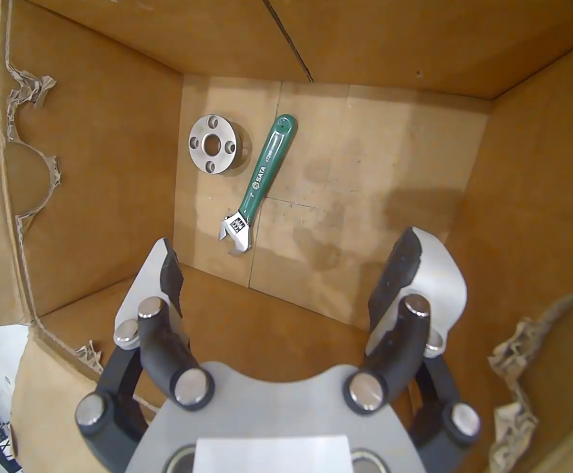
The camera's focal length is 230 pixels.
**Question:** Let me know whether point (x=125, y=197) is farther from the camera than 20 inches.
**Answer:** No

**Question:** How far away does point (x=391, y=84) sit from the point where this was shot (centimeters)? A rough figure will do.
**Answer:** 17

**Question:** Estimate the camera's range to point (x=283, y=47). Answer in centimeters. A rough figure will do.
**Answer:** 14

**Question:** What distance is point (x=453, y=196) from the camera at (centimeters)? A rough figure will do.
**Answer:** 18

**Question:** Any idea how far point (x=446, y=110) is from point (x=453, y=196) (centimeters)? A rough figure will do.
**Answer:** 7

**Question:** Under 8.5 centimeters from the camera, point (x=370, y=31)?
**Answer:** No

